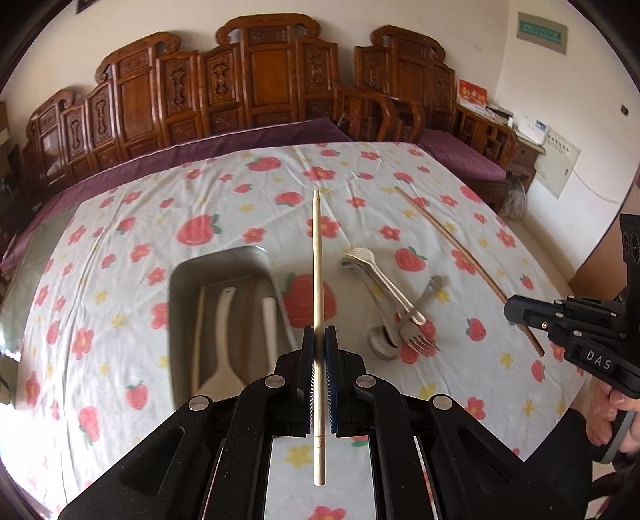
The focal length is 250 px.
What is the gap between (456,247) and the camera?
1.234 ft

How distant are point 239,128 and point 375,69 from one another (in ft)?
2.62

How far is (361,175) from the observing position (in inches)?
20.07

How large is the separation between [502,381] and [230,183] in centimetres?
58.5

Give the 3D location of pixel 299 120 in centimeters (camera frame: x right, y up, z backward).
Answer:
(-10.5, 77.1, -108.1)

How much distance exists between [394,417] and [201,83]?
4.441ft

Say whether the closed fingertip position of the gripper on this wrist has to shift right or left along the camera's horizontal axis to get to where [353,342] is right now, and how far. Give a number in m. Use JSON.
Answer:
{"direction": "right", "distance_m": 0.039}

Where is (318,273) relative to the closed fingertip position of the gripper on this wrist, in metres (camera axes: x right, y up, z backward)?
(0.000, 0.034, -0.029)

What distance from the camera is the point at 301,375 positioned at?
83mm

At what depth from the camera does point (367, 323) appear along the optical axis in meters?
0.28

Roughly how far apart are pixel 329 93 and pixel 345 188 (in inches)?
36.61

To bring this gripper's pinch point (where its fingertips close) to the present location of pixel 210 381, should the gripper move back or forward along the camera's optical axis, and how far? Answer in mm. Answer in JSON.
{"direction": "forward", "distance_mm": 81}

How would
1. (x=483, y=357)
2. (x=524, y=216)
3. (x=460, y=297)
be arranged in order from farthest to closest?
(x=524, y=216) → (x=460, y=297) → (x=483, y=357)

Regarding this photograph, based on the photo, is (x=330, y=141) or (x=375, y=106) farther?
(x=330, y=141)

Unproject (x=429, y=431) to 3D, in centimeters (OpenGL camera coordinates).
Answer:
(3.5, -5.1, -6.1)

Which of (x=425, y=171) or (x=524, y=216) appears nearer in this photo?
(x=425, y=171)

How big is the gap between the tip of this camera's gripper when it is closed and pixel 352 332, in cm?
15.3

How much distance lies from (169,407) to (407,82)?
163.1cm

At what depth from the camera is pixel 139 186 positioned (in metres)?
0.48

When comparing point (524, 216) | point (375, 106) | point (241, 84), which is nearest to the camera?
point (375, 106)

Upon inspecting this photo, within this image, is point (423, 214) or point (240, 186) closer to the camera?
point (423, 214)

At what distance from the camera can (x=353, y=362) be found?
92 millimetres

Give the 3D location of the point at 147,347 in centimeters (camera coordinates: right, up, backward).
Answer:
(-21.4, -9.4, -24.0)

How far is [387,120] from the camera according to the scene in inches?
26.62

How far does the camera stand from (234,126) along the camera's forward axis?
3.316 feet

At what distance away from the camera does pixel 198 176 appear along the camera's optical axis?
495mm

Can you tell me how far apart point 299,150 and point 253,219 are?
0.999ft
